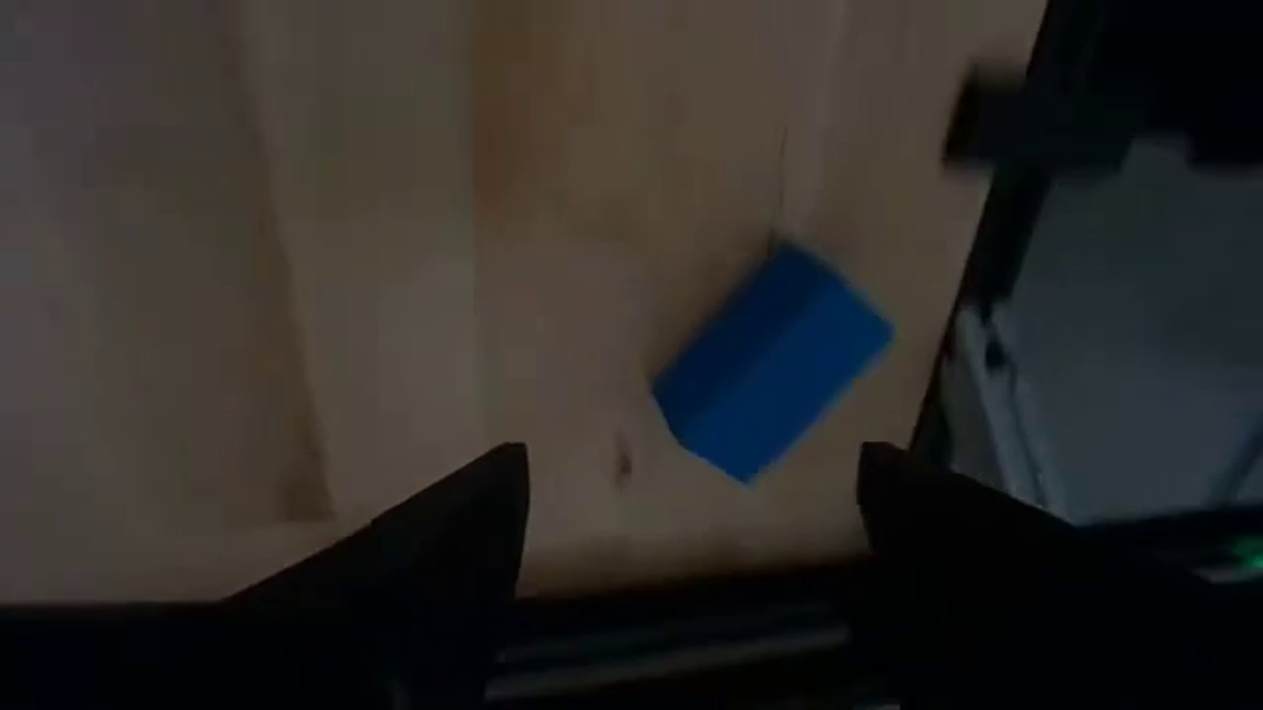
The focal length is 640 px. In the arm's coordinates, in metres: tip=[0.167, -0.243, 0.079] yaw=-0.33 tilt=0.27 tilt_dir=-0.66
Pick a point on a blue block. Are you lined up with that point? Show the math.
Blue block: pixel (772, 359)
Going straight down, the gripper lands at: (589, 295)
Gap right in the picture ≈ 0.047 m
Gap up in the picture ≈ -0.014 m
Picture right, in the arm's axes = (cos(yaw), sin(yaw)) = (cos(-0.33), sin(-0.33)) = (0.946, -0.324)
Picture up, in the arm's axes = (-sin(yaw), cos(yaw)) = (0.324, 0.946)
Move = gap right × picture right + gap up × picture up = 0.047 × (0.946, -0.324) + (-0.014) × (0.324, 0.946) = (0.040, -0.028) m
Goal = tip + move = (0.167, -0.243) + (0.040, -0.028) = (0.207, -0.271) m
Length of the move = √(0.040² + (-0.028)²) = 0.049 m
Lined up (within 0.02 m)? 0.049 ≥ 0.02, so no
